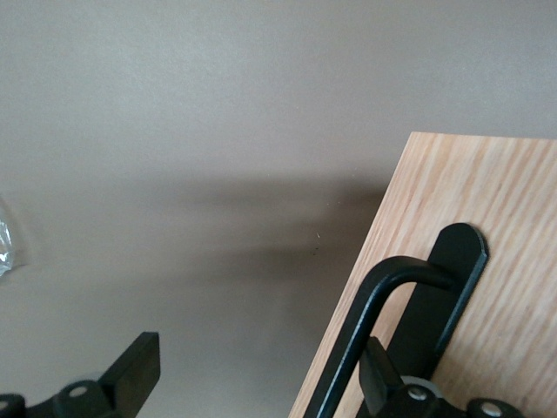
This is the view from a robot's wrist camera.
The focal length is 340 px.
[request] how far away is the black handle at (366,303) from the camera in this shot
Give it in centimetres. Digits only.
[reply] 13.3
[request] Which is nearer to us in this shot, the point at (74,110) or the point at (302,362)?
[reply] point at (74,110)
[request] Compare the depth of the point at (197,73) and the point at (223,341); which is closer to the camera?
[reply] point at (197,73)
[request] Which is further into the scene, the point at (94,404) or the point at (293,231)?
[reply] point at (293,231)
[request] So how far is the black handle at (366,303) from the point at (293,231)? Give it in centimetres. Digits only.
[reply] 25.5
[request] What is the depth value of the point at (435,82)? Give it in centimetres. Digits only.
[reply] 36.7
